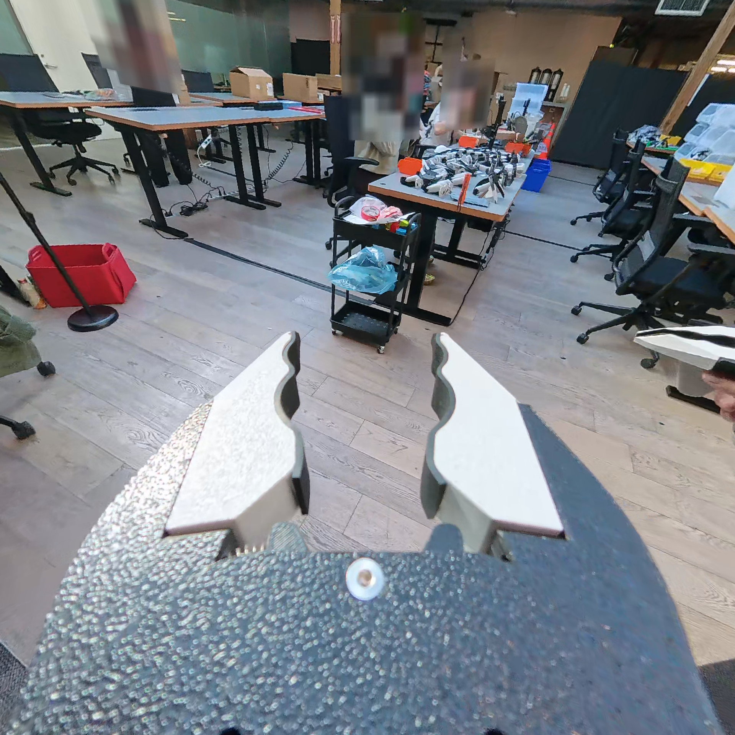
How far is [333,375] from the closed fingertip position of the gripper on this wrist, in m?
1.56

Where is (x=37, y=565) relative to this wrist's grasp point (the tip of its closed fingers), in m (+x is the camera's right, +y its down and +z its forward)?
(-1.047, 0.644, 0.826)

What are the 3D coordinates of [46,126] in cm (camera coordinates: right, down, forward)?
(-336.3, -252.8, 323.4)

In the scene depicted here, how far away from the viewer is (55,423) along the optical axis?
4.400 feet

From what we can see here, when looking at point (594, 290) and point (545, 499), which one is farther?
point (594, 290)

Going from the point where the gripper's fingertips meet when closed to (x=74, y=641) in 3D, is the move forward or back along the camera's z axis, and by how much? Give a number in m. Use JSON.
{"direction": "back", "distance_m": 0.106}

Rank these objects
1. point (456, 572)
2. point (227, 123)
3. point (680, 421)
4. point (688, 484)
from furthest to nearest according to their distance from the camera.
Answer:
point (227, 123) → point (680, 421) → point (688, 484) → point (456, 572)

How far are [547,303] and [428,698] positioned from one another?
2.88 metres

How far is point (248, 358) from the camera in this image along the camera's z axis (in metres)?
1.74

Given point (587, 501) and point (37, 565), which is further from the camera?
point (37, 565)

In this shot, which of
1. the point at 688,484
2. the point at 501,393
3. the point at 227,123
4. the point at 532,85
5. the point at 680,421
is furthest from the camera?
the point at 532,85

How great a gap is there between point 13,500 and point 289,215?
319.5cm

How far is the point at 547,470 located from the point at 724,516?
1986 mm

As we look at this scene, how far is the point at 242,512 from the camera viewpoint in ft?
0.21

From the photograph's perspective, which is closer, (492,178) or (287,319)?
(492,178)

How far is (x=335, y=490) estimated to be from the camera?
48.52 inches

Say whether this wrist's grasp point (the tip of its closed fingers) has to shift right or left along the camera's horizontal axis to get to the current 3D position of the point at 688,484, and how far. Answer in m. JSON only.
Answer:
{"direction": "right", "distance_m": 1.441}

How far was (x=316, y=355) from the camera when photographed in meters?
1.80

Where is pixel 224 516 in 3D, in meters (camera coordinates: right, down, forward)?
(-0.029, 0.030, 0.062)

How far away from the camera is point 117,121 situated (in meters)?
2.25

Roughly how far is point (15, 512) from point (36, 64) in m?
4.89

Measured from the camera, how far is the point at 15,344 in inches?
43.07

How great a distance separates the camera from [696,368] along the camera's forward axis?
29.9 centimetres

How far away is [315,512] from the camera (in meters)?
1.16

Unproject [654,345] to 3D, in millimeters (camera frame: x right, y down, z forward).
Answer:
(291, -22, 314)

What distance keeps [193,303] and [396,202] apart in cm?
146.8

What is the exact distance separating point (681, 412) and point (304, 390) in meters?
2.08
